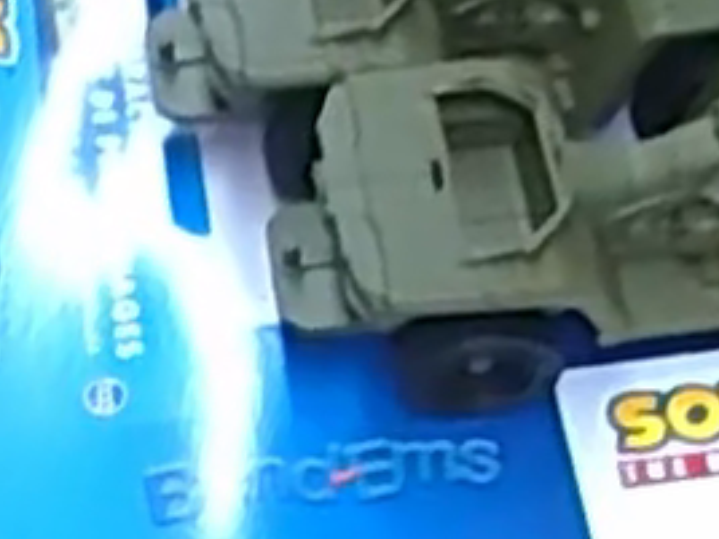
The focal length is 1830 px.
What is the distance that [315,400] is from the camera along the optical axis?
52.1cm

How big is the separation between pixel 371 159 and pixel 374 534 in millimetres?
104

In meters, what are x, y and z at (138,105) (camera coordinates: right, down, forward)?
(-0.071, -0.052, 0.585)

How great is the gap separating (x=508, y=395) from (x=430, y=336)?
0.03 meters

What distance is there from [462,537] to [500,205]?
0.09 meters

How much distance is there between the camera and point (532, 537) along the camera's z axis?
51.1 cm

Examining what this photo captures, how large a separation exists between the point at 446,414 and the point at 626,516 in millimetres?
57

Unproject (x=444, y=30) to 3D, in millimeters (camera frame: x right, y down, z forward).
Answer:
(25, -70, 547)

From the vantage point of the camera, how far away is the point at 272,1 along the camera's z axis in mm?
528

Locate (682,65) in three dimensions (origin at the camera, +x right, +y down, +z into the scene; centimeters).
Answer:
(9.3, -5.9, 54.0)

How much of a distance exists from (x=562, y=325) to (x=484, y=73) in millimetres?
72

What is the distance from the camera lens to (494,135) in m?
0.52

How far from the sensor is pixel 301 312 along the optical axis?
1.702 ft

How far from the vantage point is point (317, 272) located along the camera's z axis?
51.3 cm

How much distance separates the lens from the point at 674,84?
0.55 meters

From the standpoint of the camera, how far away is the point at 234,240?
1.960 feet

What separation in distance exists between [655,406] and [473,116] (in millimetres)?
99

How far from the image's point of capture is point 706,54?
0.54 meters
